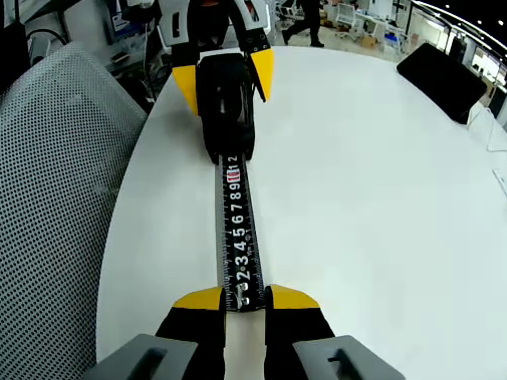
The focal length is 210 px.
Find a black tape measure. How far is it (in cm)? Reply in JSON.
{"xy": [242, 283], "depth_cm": 11.5}
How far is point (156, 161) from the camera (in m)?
0.201
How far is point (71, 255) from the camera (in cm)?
13.4
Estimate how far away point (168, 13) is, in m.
0.139
